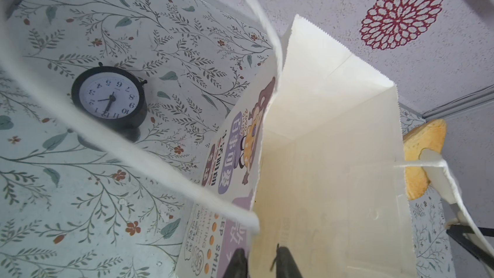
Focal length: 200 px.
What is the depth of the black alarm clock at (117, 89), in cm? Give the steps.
Physical size ≈ 8.2 cm
Endpoints: (99, 121), (128, 71)
Apparent size = √((128 - 99)² + (121 - 71)²) = 58 px
Depth = focal length · physical size / apparent size = 200 · 8.2 / 58 = 28.3 cm
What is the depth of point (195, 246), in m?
0.22
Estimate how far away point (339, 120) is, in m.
0.22
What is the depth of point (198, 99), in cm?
37.9
